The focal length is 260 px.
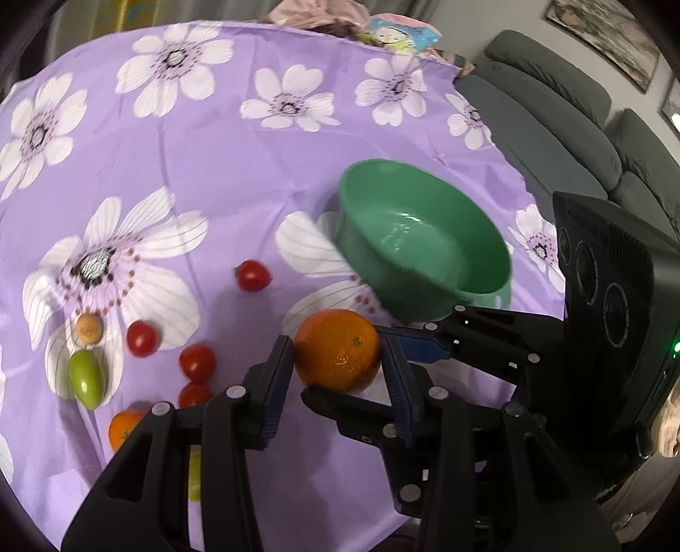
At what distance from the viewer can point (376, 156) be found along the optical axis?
472mm

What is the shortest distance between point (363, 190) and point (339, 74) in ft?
1.511

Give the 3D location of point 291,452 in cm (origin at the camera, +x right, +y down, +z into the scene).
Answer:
(-3.5, 12.4, 15.3)

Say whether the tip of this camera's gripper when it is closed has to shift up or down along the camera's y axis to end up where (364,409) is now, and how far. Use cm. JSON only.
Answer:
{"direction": "down", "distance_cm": 1.9}

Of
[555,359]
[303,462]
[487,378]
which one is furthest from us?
[487,378]

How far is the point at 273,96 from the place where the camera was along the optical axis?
0.475 metres

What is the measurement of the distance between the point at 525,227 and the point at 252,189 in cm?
67.1

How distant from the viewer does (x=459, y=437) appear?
5.5cm

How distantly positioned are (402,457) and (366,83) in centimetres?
75.2

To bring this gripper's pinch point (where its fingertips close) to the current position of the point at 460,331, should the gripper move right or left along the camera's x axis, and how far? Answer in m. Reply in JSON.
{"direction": "right", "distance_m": 0.065}

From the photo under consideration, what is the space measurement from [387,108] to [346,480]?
0.784 meters

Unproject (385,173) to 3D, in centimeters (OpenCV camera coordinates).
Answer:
(5.5, -13.1, 30.5)

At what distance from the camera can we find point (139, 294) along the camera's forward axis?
18.1cm

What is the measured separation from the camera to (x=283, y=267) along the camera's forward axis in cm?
23.8

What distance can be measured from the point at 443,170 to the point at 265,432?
0.695m

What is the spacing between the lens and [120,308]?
0.552 feet

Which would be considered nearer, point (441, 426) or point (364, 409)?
point (441, 426)

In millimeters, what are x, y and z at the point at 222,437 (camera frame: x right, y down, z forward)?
(-31, 42, 54)

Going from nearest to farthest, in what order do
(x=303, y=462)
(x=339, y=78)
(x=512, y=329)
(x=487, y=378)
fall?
(x=512, y=329), (x=303, y=462), (x=487, y=378), (x=339, y=78)

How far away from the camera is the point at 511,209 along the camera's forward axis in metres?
0.585

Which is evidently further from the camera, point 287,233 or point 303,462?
point 287,233

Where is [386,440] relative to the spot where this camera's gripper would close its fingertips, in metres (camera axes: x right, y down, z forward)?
(0.017, 0.026, -0.049)

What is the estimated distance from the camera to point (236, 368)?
181 mm

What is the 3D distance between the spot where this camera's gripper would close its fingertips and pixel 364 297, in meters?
0.093

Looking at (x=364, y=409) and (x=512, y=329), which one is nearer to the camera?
(x=364, y=409)

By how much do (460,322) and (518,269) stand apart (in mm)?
391

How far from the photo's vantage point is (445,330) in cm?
13.4
